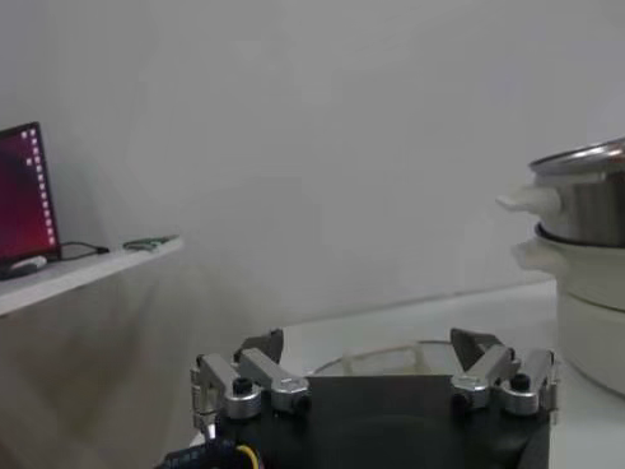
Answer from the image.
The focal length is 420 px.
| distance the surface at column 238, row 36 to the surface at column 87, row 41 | 11.5 inches |
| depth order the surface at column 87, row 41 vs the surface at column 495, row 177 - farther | the surface at column 87, row 41 |
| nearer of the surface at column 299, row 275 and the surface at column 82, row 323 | the surface at column 299, row 275 |
